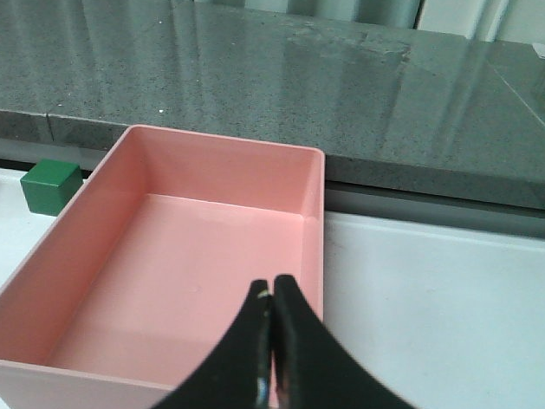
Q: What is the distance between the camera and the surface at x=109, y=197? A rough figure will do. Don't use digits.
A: forty-seven centimetres
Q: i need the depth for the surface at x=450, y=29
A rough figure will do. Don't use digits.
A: one hundred three centimetres
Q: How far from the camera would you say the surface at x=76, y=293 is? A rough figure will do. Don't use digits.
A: forty-two centimetres
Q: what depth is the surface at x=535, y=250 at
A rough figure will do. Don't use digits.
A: fifty-seven centimetres
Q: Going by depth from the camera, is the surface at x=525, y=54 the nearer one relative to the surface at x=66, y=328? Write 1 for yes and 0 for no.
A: 0
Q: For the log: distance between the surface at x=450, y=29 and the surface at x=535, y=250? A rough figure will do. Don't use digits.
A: sixty-eight centimetres
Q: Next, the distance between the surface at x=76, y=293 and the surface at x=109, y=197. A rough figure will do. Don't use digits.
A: eleven centimetres
